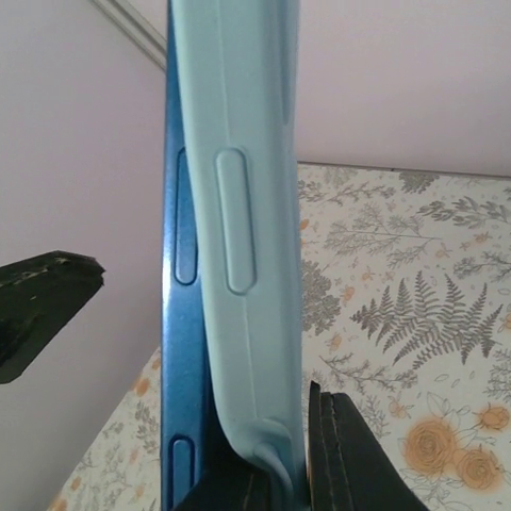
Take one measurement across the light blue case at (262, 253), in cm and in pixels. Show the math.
Physical span ≈ 1.3 cm
Edge pixels: (200, 255), (299, 253)
Span in the image = √((299 − 200)² + (255 − 253)²) = 99 px
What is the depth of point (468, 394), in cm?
36.8
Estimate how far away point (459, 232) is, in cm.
46.3
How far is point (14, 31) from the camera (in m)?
0.584
